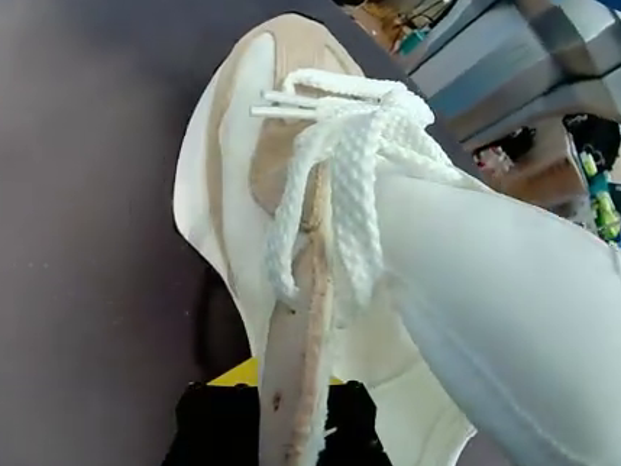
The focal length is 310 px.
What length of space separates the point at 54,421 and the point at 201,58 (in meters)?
0.34

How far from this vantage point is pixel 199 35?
25.9 centimetres

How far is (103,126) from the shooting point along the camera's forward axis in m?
0.19

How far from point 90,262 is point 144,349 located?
0.07m

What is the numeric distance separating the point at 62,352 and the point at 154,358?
0.222 feet

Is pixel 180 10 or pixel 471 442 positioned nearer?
pixel 180 10

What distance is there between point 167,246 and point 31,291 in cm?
11.1

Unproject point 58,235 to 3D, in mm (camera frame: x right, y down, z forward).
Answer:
(-176, 1, 162)

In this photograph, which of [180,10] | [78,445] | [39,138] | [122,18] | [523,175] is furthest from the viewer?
[523,175]

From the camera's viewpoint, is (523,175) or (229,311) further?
(523,175)

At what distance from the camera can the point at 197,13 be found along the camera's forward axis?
266mm

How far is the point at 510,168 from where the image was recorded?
5.761 feet

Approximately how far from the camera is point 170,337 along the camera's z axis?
0.18m

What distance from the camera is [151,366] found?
172mm

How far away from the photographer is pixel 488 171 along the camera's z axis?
185.1 centimetres

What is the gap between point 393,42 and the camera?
1853 mm

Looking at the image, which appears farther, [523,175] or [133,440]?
[523,175]

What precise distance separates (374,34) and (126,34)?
6.818 ft

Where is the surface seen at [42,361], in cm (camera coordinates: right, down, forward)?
(-17.9, 8.8, 13.4)

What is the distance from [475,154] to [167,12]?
83.62 inches

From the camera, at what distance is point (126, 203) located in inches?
7.56

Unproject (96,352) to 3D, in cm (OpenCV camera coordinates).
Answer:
(-14.1, 8.1, 15.6)

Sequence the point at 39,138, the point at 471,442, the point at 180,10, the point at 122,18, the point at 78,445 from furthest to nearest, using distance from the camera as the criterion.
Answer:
1. the point at 471,442
2. the point at 180,10
3. the point at 122,18
4. the point at 39,138
5. the point at 78,445
